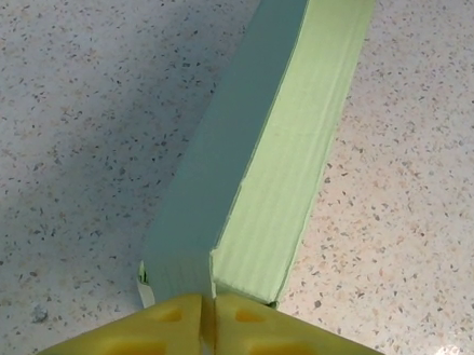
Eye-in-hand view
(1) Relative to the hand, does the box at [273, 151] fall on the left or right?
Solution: Right.
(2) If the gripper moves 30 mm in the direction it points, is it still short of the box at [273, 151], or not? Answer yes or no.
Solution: Yes.
